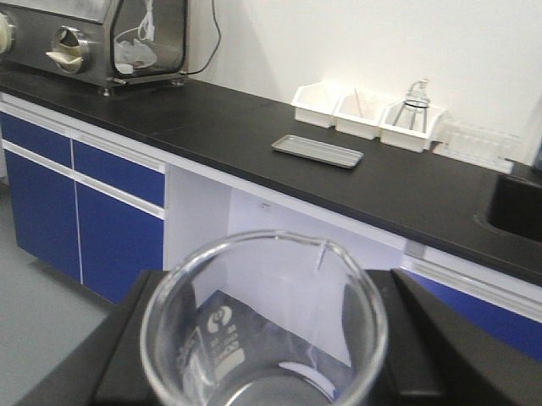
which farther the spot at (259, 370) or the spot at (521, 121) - The spot at (521, 121).
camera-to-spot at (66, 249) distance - 5.0 feet.
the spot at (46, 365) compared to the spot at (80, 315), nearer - The spot at (46, 365).
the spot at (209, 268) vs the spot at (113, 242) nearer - The spot at (209, 268).
